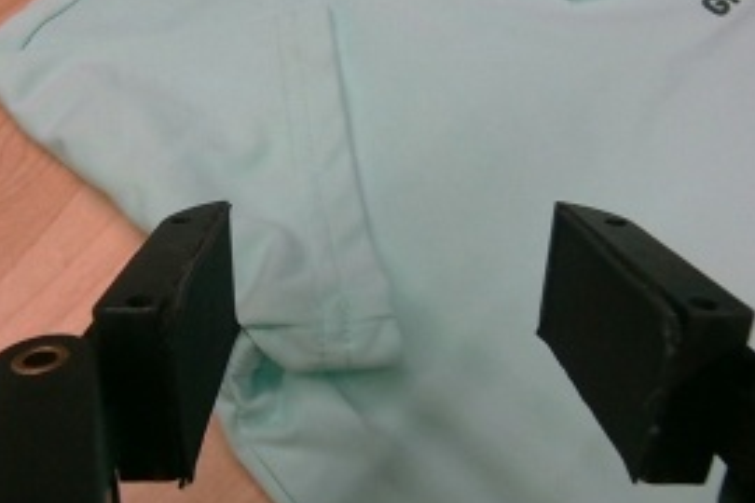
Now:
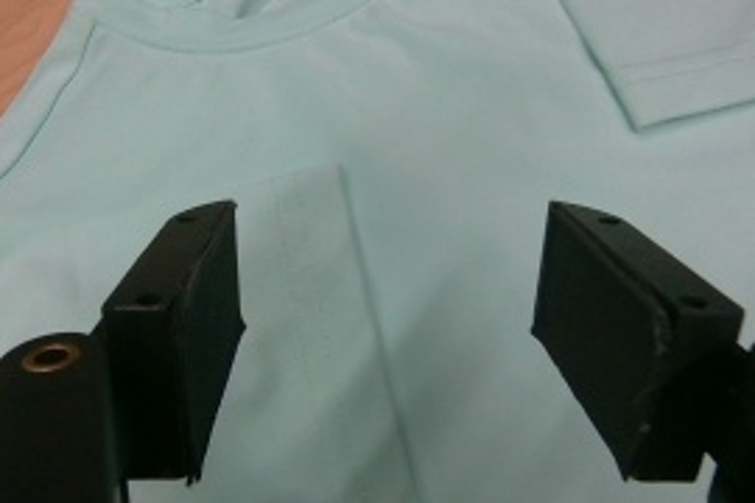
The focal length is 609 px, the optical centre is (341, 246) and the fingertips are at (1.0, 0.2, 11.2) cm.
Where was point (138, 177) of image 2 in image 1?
[172, 13]
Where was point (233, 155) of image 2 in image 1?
[247, 2]
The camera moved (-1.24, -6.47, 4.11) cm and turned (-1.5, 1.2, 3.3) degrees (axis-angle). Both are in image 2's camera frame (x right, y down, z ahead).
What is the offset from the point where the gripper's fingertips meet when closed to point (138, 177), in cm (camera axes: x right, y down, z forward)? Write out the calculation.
Same point in image 1: (172, 13)
Lens distortion: small
Without the rotation = (172, 13) rotated by (1.5, -1.2, -3.3) degrees = (143, 4)
Parallax in y = 4 - 177 = -173 px
Pixels from centre = 4 - 246 = -242 px
Depth = (focal length × move down - pixels from centre × move ahead) / parallax = (609 × (-6.47) - (-242) × 4.11) / (-173) = (-3940.23 - (-994.62)) / (-173) = -2945.61 / (-173) = 17.0 cm
Right of the camera = (x - centre x) × depth / focal length = (138 - 341) × 17.0 / 609 = -5.7 cm
Down from the camera = (y - centre y) × depth / focal length = (177 - 246) × 17.0 / 609 = -1.9 cm
Offset = (right, down, depth) - fingertips = (-5.7, -1.9, 17.0) - (1.0, 0.2, 11.2) = (-6.7, -2.1, 5.8) cm
Between the fingers? no
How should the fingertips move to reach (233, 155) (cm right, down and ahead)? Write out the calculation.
Same point in image 1: (247, 2)
Lens distortion: small
Without the rotation = (247, 2) rotated by (1.5, -1.2, -3.3) degrees = (218, -11)
Parallax in y = -11 - 155 = -166 px
Pixels from centre = -11 - 246 = -257 px
Depth = (focal length × move down - pixels from centre × move ahead) / parallax = (609 × (-6.47) - (-257) × 4.11) / (-166) = (-3940.23 - (-1056.27)) / (-166) = -2883.96 / (-166) = 17.4 cm
Right of the camera = (x - centre x) × depth / focal length = (233 - 341) × 17.4 / 609 = -3.1 cm
Down from the camera = (y - centre y) × depth / focal length = (155 - 246) × 17.4 / 609 = -2.6 cm
Offset = (right, down, depth) - fingertips = (-3.1, -2.6, 17.4) - (1.0, 0.2, 11.2) = (-4.1, -2.8, 6.2) cm
Between the fingers? no
